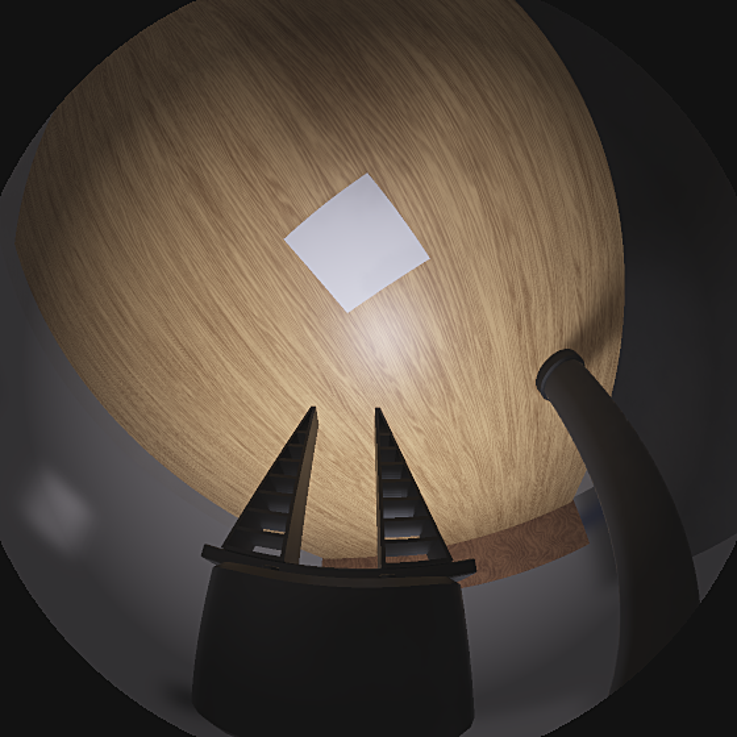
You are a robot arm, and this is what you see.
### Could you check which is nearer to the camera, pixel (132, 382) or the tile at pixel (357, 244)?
tile at pixel (357, 244)

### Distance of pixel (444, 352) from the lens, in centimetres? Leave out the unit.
31.0

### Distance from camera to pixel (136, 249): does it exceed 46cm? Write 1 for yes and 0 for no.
0

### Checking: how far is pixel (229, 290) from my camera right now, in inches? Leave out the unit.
10.5

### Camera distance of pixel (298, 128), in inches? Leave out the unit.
6.4

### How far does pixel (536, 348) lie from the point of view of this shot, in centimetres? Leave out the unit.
30.0

